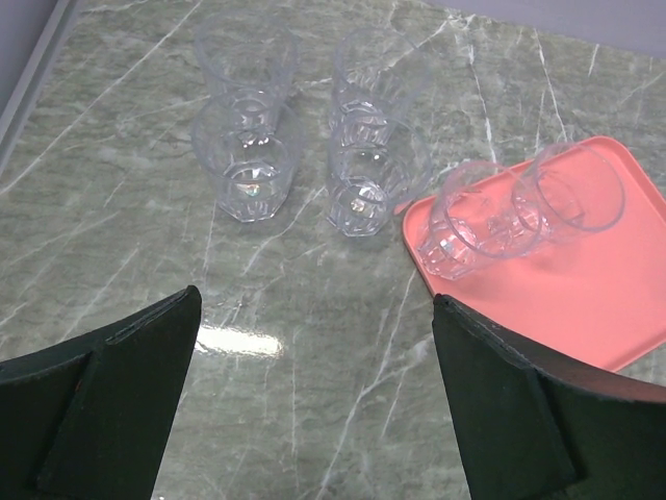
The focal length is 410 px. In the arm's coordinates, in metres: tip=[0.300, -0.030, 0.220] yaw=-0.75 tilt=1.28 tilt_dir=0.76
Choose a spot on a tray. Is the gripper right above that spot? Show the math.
Tray: at (586, 297)
Going straight down, the gripper lands at: (282, 368)
Gap right in the image ≈ 0.298 m
Gap up in the image ≈ 0.075 m
Image right, in the arm's axes = (cos(yaw), sin(yaw)) = (cos(-0.75), sin(-0.75)) = (0.732, -0.682)
Image up, in the arm's axes = (-sin(yaw), cos(yaw)) = (0.682, 0.732)
Move = gap right × image right + gap up × image up = 0.298 × (0.732, -0.682) + 0.075 × (0.682, 0.732) = (0.269, -0.148) m
New position = tip + move = (0.300, -0.030) + (0.269, -0.148) = (0.569, -0.178) m
Length of the move = √(0.269² + (-0.148)²) = 0.307 m
Lined up (within 0.02 m)? 0.307 ≥ 0.02, so no
